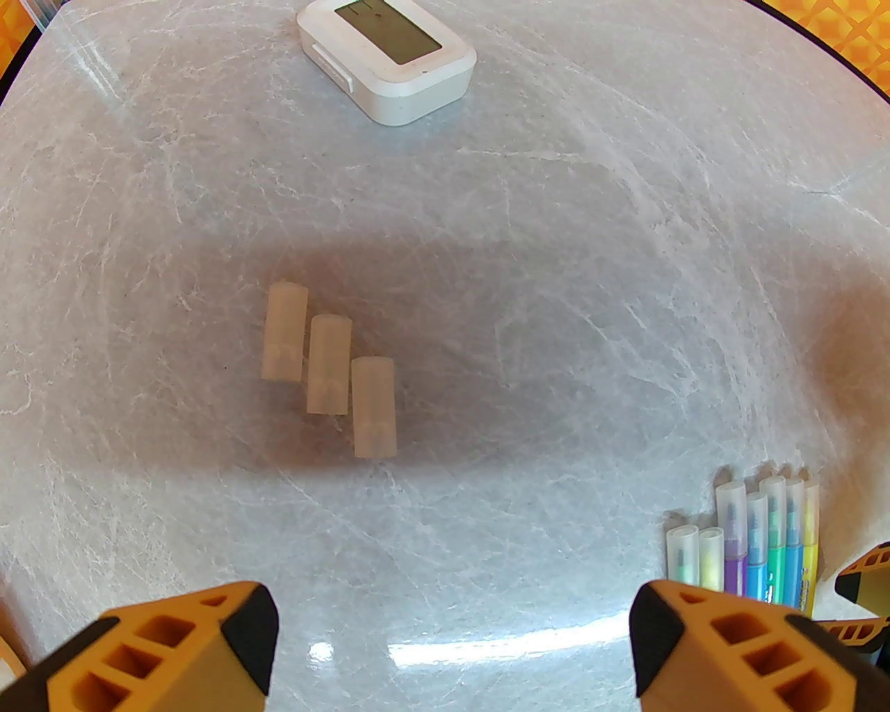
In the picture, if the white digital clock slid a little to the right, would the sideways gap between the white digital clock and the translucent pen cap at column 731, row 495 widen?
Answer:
no
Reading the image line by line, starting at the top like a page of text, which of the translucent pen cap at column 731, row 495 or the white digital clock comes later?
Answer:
the translucent pen cap
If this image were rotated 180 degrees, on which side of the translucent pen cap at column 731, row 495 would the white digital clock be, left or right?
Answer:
right
